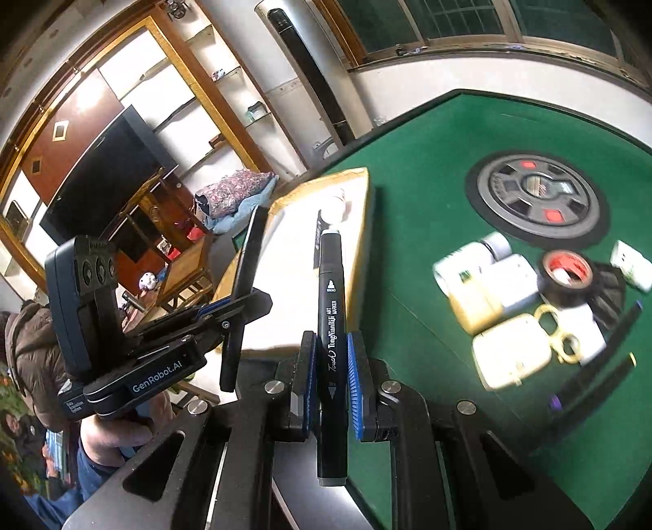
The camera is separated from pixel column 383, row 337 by 23 centimeters.
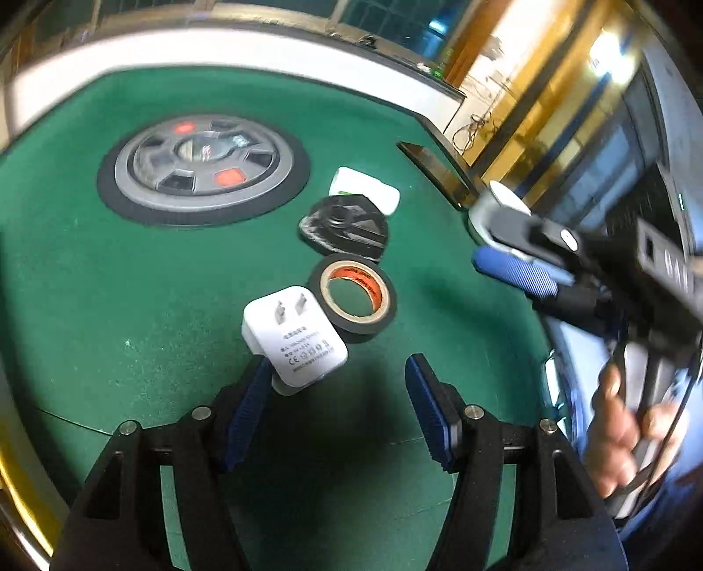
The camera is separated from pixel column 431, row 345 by 20 centimeters.
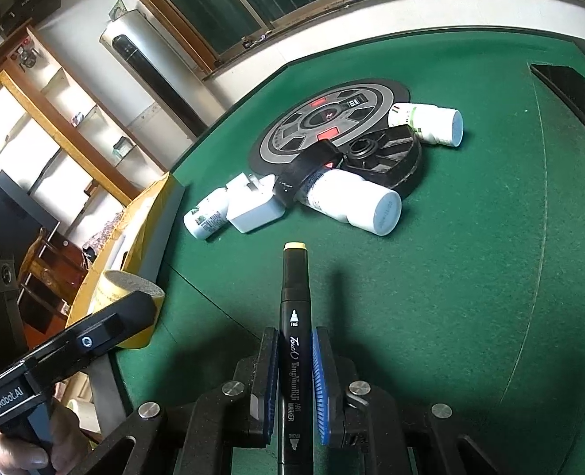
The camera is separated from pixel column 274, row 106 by 49 centimeters.
